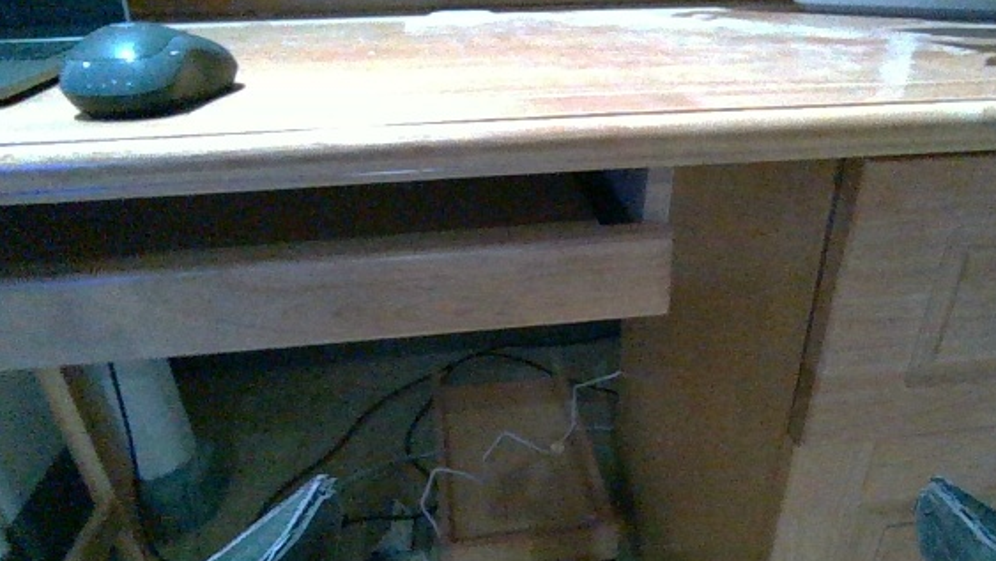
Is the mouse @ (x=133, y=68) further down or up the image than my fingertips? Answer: up
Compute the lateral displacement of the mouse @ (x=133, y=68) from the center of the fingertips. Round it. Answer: left by 21 cm
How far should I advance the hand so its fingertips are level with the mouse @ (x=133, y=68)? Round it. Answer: 26 cm
